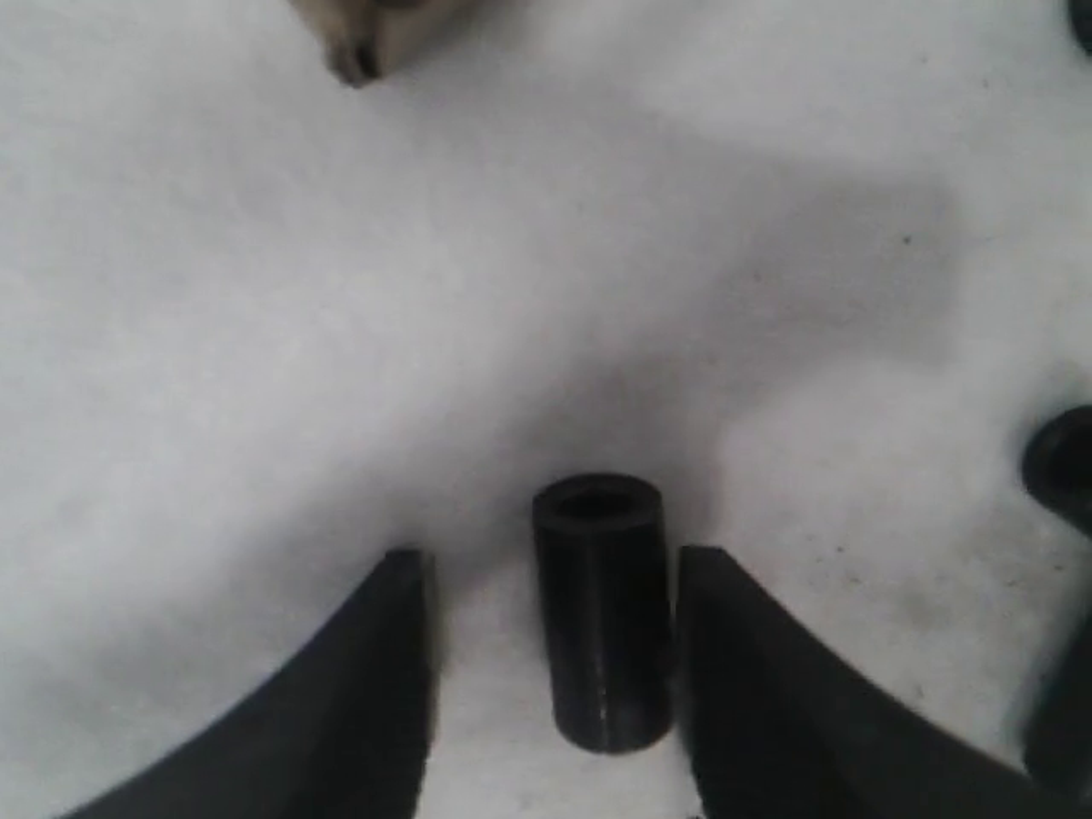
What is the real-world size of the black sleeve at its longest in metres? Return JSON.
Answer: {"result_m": 0.038}
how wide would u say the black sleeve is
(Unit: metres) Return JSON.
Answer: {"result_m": 0.017}
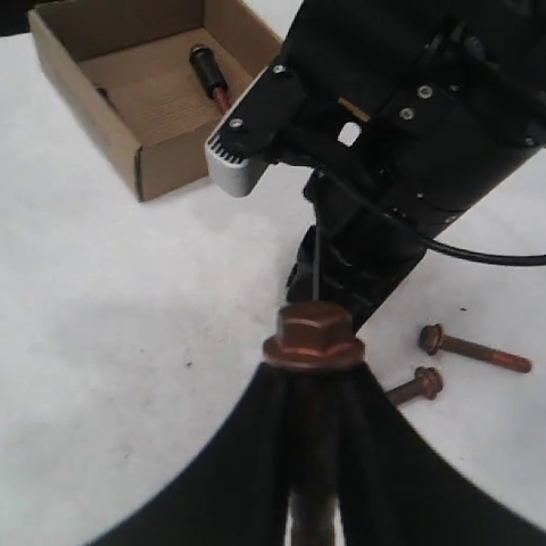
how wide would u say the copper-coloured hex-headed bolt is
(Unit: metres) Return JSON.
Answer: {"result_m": 0.017}
